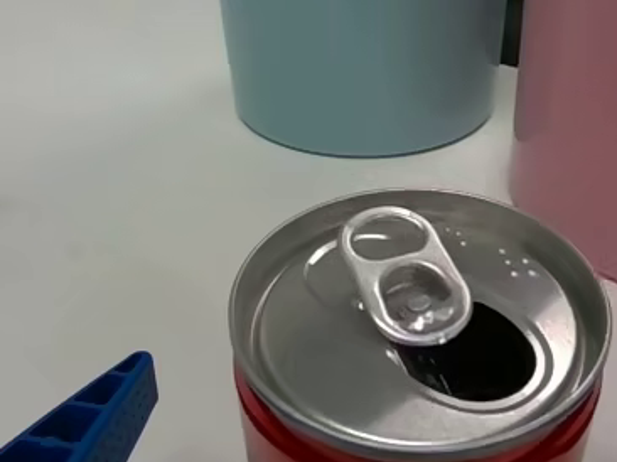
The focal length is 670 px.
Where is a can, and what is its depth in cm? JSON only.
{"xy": [417, 420], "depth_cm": 7.7}
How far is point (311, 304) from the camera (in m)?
0.09
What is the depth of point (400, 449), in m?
0.07
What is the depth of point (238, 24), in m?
0.32
